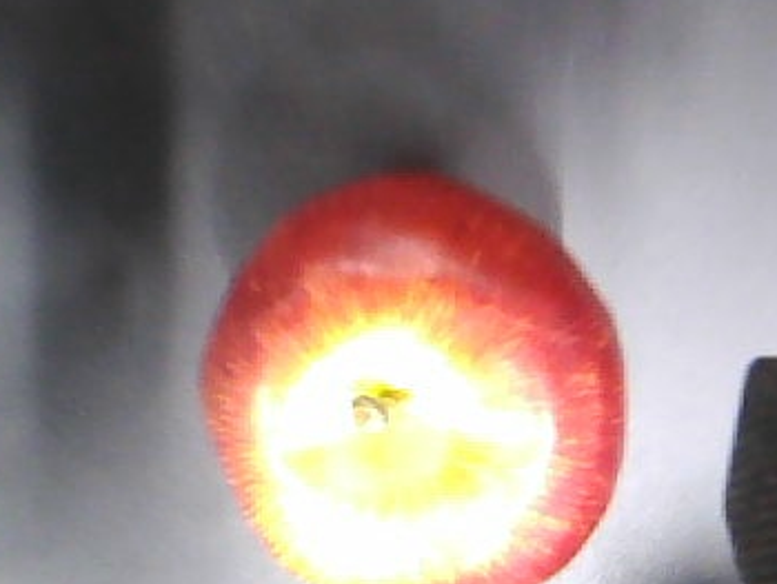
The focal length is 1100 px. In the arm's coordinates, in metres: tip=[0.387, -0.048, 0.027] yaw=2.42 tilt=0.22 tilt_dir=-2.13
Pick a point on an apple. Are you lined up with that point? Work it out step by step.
Apple: pixel (409, 385)
Spot straight below the gripper: (378, 320)
Offset right in the picture ≈ 0.004 m
Offset up in the picture ≈ -0.009 m
Picture right, in the arm's axes = (cos(yaw), sin(yaw)) = (cos(2.42), sin(2.42)) = (-0.751, 0.661)
Picture up, in the arm's axes = (-sin(yaw), cos(yaw)) = (-0.661, -0.751)
Move = offset right × picture right + offset up × picture up = 0.004 × (-0.751, 0.661) + (-0.009) × (-0.661, -0.751) = (0.003, 0.009) m
Goal = tip + move = (0.387, -0.048) + (0.003, 0.009) = (0.390, -0.039) m
Distance to move = √(0.003² + 0.009²) = 0.009 m
Lined up (within 0.02 m)? 0.009 < 0.02, so yes
